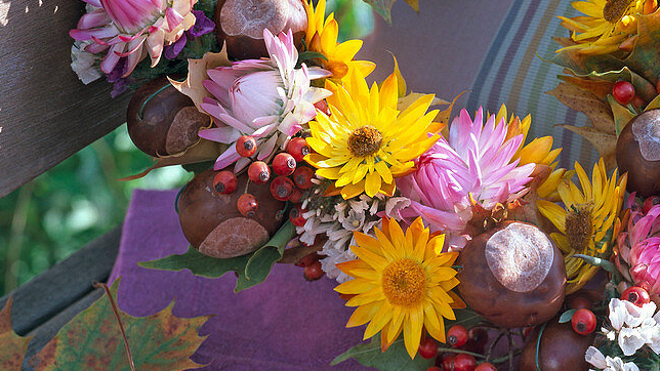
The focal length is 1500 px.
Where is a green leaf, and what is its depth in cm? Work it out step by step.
Position in the image: (236, 265)
Opposite edges: (142, 266), (281, 254)
Apparent size = √((281 − 142)² + (266 − 254)²) = 140 px
Real size ≈ 4.8 cm
Depth = focal length × real size ÷ apparent size = 1500 × 4.8 ÷ 140 = 51.4 cm
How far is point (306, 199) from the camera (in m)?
0.518
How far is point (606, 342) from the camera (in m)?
0.498
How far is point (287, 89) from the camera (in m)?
0.510
